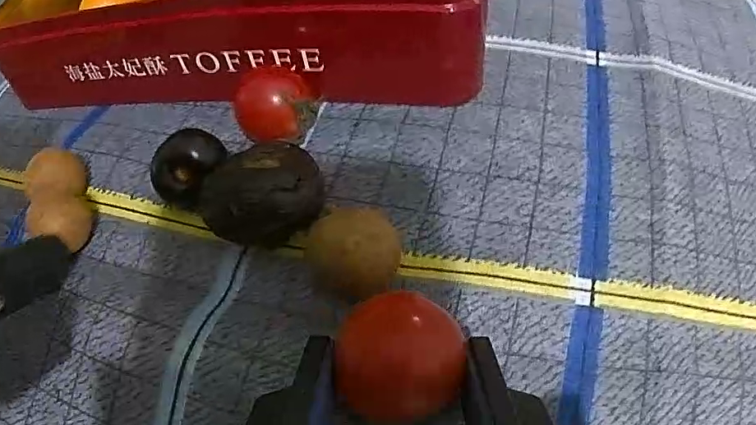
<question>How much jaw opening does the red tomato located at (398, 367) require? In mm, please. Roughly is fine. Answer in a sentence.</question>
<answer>The width across the red tomato located at (398, 367) works out to 29 millimetres.</answer>
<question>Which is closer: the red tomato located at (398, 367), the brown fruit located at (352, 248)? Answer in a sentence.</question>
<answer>Of the two, the red tomato located at (398, 367) and the brown fruit located at (352, 248), the one nearest the camera is the red tomato.</answer>
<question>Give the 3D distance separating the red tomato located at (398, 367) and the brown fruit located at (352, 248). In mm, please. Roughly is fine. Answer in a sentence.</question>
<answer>Going straight from the red tomato located at (398, 367) to the brown fruit located at (352, 248) covers 36 millimetres.</answer>
